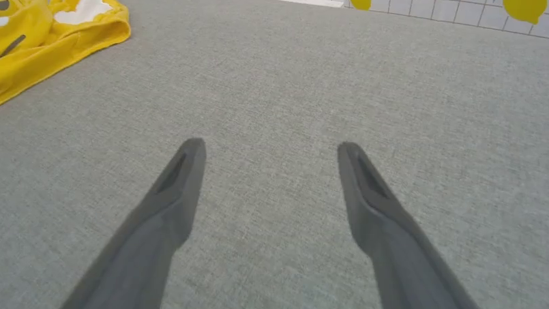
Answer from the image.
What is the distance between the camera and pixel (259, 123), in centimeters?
Pixel (259, 123) sits about 20.8 cm away.
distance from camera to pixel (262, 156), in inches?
Depth: 7.4 in.
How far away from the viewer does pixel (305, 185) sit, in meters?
Somewhere near 0.174 m.
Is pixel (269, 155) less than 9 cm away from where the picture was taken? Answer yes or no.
No
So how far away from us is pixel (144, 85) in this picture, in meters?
0.247 m from the camera.
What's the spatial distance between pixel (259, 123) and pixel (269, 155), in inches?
1.1 in or so.
